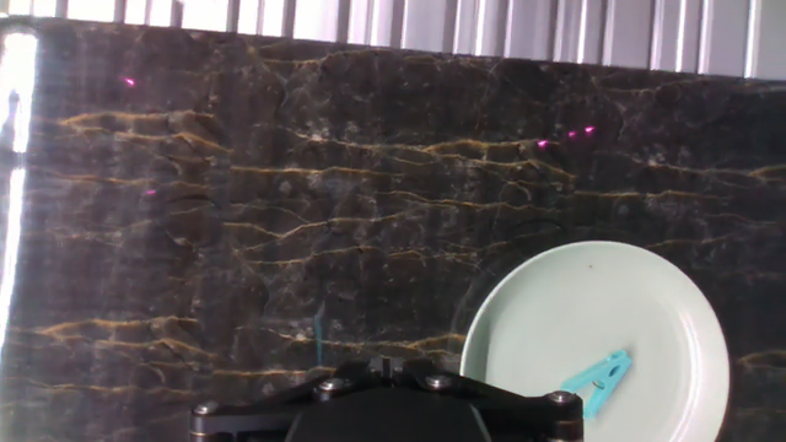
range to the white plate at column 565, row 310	41.4 centimetres.
